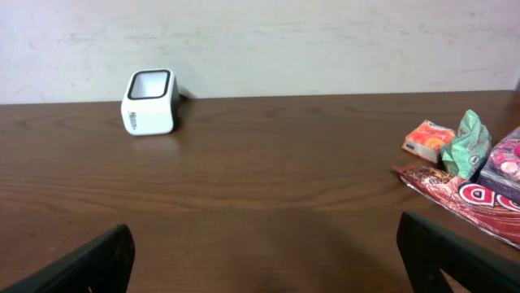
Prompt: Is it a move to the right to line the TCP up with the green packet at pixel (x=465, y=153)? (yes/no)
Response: yes

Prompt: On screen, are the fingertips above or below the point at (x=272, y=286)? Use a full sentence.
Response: In the frame, the fingertips are above the point at (x=272, y=286).

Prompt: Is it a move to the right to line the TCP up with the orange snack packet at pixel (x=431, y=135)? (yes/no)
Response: yes

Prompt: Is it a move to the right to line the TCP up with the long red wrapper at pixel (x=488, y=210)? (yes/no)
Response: yes

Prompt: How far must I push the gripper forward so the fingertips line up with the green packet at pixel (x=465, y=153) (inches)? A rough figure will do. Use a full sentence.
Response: The along-axis distance from the fingertips to the green packet at pixel (x=465, y=153) works out to 9 in.

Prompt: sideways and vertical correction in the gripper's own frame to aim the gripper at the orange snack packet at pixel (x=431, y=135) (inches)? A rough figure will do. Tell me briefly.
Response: It's 10 in to the right and 3 in down.

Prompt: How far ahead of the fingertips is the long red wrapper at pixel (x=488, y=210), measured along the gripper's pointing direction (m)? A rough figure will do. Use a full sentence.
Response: The approach-axis offset between the TCP and the long red wrapper at pixel (x=488, y=210) is 0.16 m.

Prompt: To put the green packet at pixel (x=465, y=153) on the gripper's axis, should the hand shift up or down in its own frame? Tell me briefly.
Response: Go down.

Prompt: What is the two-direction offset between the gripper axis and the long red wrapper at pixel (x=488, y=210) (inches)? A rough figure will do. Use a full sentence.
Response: The gripper should go 10 in to the right and 4 in down.

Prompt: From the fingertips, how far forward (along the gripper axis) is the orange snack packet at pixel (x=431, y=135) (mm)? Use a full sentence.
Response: The orange snack packet at pixel (x=431, y=135) lies ahead of the gripper tips, along the gripper axis, by 292 mm.

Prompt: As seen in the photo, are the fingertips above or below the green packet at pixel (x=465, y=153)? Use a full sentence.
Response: The fingertips appear below the green packet at pixel (x=465, y=153) in the photo.

